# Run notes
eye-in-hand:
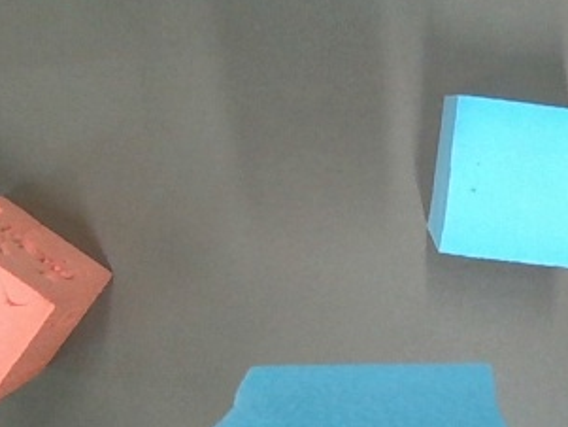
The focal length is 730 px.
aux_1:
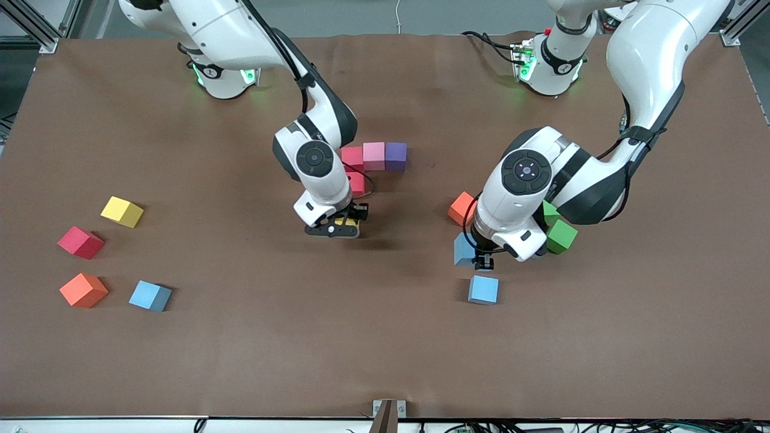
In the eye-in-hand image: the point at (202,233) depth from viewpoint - 35 cm
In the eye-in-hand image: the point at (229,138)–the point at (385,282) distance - 10 cm
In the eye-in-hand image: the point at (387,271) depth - 34 cm
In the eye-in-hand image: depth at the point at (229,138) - 34 cm
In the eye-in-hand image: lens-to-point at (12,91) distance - 35 cm
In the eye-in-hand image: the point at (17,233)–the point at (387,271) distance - 16 cm
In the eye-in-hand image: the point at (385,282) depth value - 34 cm
